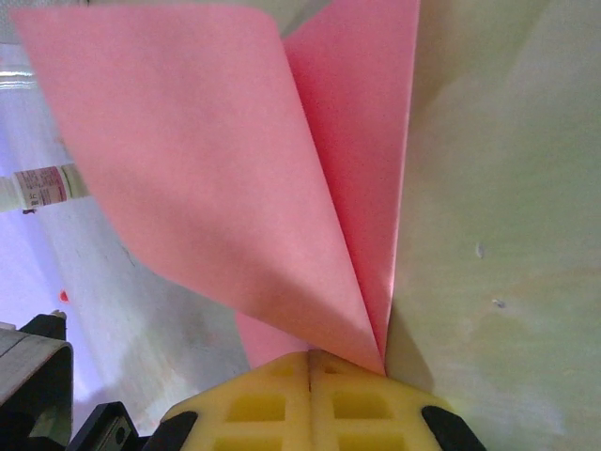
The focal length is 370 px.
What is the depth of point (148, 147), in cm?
7.1
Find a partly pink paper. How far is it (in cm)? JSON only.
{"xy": [174, 101], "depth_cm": 6.8}
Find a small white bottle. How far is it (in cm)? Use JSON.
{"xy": [30, 190], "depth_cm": 26.5}
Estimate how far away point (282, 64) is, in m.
0.07
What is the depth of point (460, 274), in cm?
5.7
